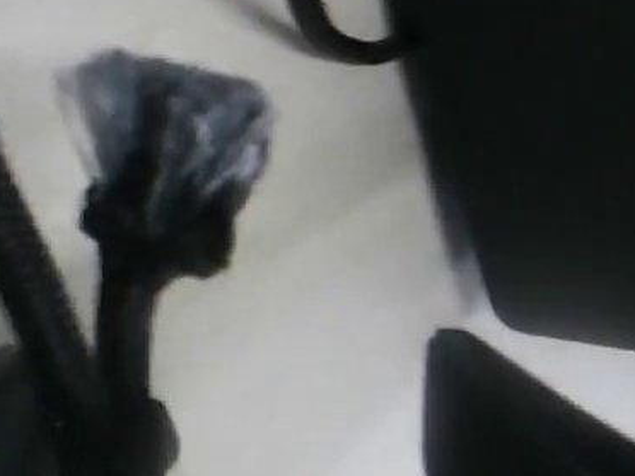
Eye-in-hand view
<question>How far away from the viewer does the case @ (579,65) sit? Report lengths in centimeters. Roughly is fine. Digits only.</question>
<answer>23</answer>
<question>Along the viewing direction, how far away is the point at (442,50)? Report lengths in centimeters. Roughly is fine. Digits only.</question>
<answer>26</answer>
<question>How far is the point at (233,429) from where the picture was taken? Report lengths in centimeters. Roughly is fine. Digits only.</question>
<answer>21</answer>
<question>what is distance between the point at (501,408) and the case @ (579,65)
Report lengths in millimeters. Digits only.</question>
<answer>162</answer>
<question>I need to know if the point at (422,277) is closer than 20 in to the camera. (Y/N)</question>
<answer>Y</answer>
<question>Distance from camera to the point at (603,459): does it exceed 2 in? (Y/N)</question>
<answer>Y</answer>
